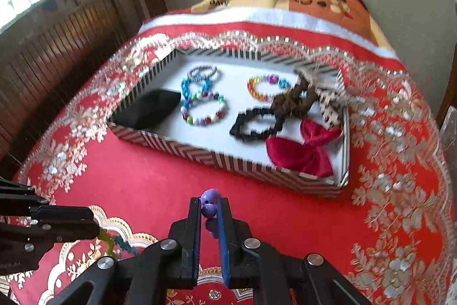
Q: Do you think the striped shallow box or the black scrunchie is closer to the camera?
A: striped shallow box
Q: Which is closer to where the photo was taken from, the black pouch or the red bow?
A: red bow
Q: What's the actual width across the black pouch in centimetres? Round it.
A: 5
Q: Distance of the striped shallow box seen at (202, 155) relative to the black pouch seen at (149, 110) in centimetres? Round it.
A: 11
